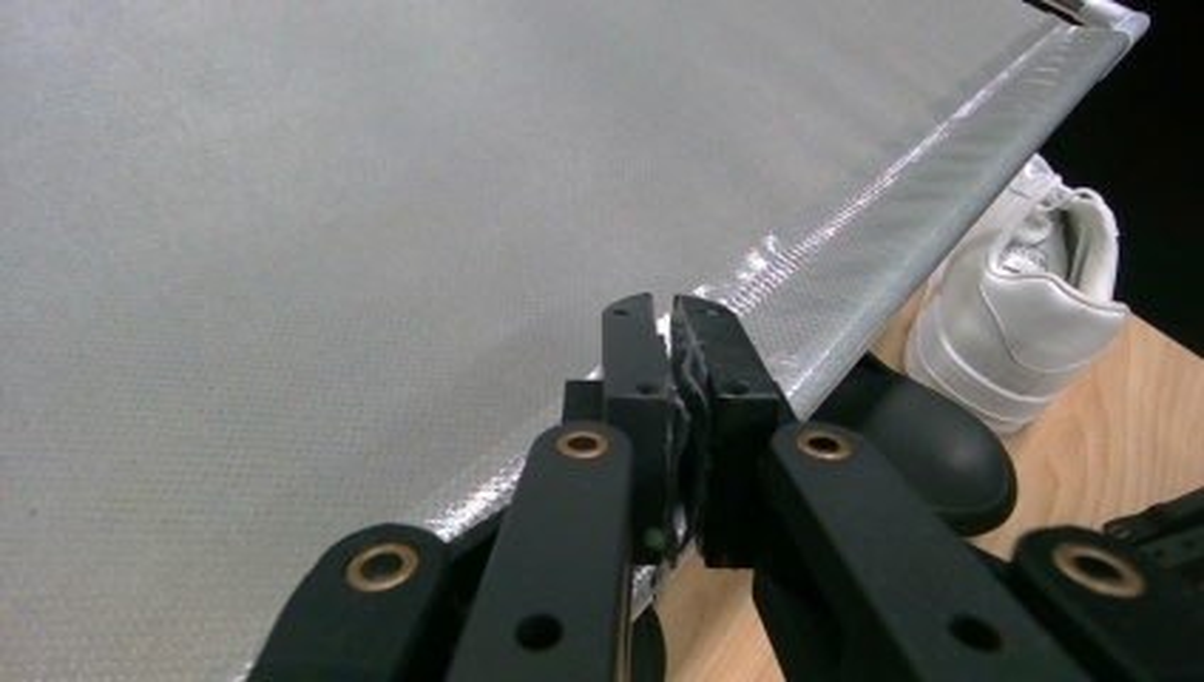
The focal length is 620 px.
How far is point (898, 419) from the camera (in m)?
0.34
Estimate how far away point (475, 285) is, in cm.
15.6
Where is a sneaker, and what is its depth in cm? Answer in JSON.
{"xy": [1020, 316], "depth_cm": 31.7}
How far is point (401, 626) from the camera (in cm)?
5.1
